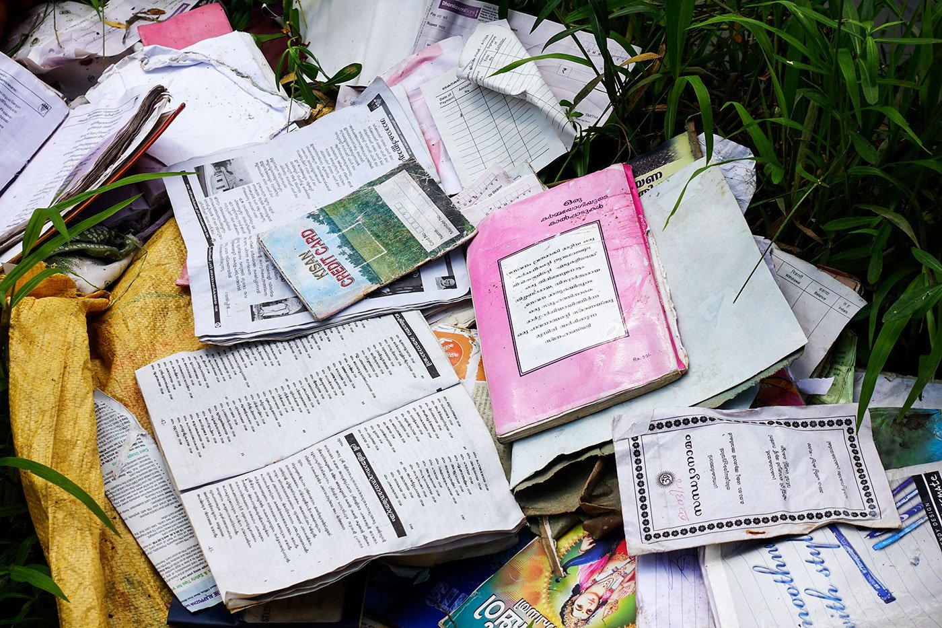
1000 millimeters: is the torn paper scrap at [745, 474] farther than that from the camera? no
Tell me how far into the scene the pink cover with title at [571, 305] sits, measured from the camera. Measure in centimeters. roughly 87.6 centimeters
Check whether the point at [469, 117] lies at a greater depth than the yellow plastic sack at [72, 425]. yes
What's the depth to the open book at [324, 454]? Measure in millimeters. roughly 846 millimeters
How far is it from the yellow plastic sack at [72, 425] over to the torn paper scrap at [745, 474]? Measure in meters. roughly 0.492 meters
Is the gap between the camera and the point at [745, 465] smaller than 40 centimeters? no
